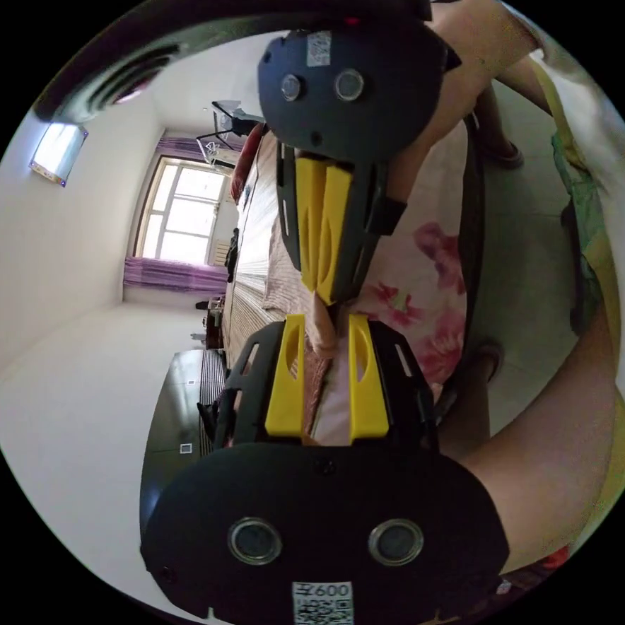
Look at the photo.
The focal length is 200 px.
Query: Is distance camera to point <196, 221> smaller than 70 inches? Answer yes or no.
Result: No.
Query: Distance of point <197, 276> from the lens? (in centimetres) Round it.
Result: 448 centimetres or so.
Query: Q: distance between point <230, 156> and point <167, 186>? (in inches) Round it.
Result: About 79 inches, straight-line.
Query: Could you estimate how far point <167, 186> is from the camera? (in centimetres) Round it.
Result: 363 centimetres, roughly.
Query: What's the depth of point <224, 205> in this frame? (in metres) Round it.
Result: 4.36 metres.
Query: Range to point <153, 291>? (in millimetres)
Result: That's 4142 millimetres.
